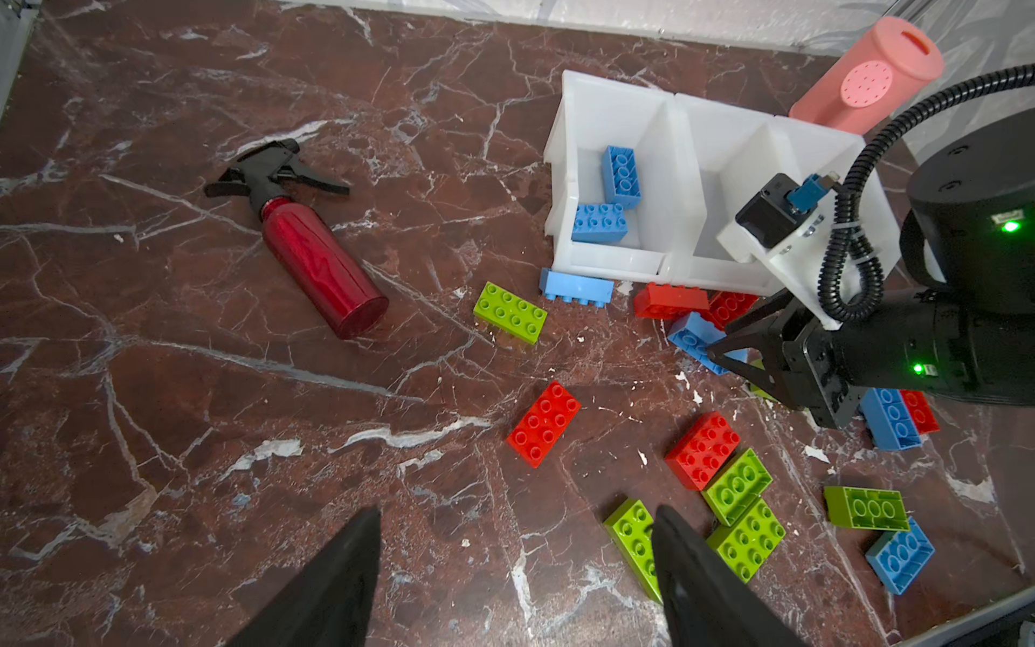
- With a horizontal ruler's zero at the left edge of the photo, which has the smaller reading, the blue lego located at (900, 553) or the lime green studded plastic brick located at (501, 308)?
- the lime green studded plastic brick
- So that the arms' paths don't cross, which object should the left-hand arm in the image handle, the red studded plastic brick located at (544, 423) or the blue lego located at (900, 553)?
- the red studded plastic brick
